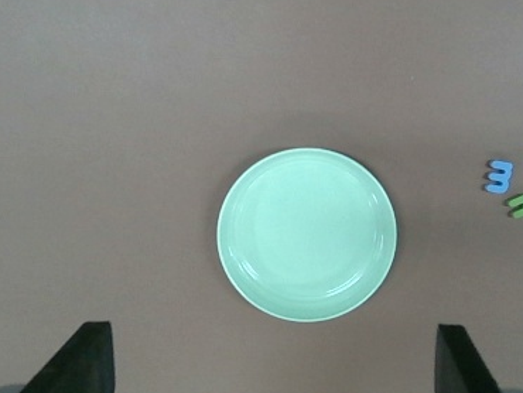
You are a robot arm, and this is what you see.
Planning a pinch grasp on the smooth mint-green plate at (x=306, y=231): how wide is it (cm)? 19.9
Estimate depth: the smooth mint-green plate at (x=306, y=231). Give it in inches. 24.8
